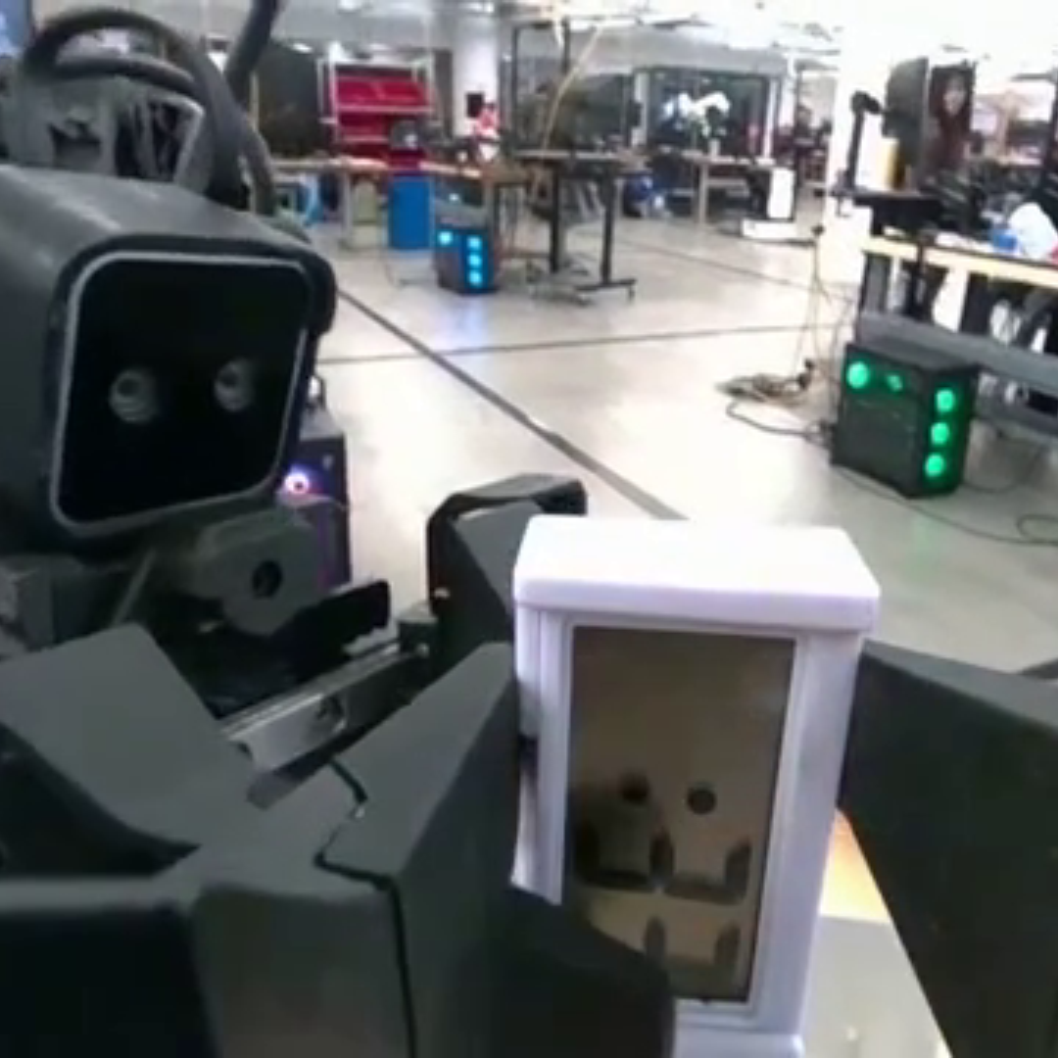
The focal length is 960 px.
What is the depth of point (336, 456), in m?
2.369
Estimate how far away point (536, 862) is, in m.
0.102
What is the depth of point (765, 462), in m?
3.660
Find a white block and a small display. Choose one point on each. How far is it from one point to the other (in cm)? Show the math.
White block: pixel (695, 621), depth: about 8.9 cm
Small display: pixel (680, 692), depth: about 9.4 cm
Difference across the image: about 0.7 cm
Depth difference = 9.4 - 8.9 = 0.5 cm
Distance = sqrt(difference across the image^2 + depth difference^2) = sqrt(0.7^2 + 0.5^2) = 0.9 cm
